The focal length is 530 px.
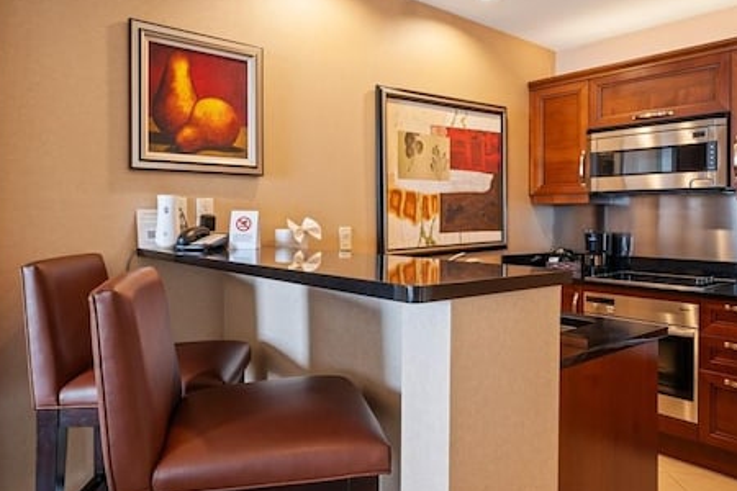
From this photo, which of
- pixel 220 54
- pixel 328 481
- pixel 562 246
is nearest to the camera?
pixel 328 481

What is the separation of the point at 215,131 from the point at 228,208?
0.35 meters

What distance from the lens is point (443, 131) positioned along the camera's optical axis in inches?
129

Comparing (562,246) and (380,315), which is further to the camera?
(562,246)

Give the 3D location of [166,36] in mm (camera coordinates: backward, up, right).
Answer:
(-2162, 878, -850)

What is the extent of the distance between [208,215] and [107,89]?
64 centimetres

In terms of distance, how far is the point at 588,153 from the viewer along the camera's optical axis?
3.62 metres

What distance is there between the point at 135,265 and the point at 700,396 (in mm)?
2878

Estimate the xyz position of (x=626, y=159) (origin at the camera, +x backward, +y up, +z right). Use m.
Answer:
(-3.42, 0.55, 1.64)

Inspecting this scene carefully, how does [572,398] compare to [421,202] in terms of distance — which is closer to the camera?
[572,398]

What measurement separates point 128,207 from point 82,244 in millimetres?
225

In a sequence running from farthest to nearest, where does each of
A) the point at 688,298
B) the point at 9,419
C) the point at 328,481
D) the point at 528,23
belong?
1. the point at 528,23
2. the point at 688,298
3. the point at 9,419
4. the point at 328,481

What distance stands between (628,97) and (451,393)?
118 inches

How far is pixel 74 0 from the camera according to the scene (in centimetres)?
195

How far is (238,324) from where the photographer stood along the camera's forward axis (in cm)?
233

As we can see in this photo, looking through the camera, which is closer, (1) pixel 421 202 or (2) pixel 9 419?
(2) pixel 9 419

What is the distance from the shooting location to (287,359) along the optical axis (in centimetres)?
198

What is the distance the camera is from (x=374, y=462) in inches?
43.7

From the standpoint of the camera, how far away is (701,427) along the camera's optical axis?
2.91m

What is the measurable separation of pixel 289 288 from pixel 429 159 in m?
1.56

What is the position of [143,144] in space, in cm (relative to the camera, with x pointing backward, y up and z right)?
(-213, 41, -92)

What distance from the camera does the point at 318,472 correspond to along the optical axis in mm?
1087

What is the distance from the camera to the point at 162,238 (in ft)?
6.92
